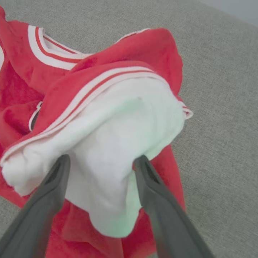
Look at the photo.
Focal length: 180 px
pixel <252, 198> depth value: 17.9 cm
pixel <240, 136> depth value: 19.7 cm
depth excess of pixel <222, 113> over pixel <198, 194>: 3.0 cm
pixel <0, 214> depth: 15.1 cm
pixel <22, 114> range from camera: 14.5 cm
